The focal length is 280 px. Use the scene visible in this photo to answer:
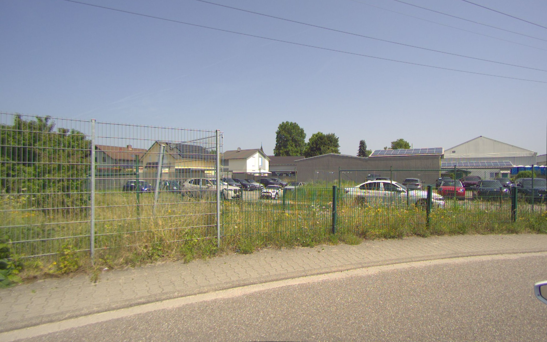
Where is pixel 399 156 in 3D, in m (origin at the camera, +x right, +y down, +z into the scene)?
(19.09, -2.43, 43.31)

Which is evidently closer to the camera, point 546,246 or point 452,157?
point 546,246

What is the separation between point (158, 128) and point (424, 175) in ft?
145

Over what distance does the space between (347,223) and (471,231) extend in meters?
3.07

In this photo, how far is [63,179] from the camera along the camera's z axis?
8.54 metres

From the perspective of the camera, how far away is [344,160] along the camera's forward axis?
47.7 metres

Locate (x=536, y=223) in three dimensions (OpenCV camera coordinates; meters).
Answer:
(6.57, 1.21, 7.07)

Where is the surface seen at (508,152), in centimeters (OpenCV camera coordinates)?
(5526, -463, 6655)

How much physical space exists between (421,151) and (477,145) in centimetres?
3949

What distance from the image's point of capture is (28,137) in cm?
972

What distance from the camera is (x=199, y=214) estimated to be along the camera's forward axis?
17.0 feet

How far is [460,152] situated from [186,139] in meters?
81.7

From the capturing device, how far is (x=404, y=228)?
618cm

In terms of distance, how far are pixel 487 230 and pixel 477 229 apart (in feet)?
0.92

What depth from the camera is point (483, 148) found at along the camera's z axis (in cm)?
6897

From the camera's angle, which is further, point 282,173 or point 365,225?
point 282,173

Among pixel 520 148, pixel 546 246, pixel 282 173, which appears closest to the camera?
pixel 546 246

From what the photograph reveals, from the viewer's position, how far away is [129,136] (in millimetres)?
4404

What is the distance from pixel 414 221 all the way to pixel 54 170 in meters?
11.2

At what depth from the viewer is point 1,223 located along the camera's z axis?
393 centimetres

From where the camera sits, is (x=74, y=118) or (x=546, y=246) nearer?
(x=74, y=118)

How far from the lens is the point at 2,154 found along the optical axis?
962 centimetres

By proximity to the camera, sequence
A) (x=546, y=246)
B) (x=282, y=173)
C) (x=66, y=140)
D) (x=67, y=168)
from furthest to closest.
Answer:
(x=282, y=173) → (x=66, y=140) → (x=67, y=168) → (x=546, y=246)
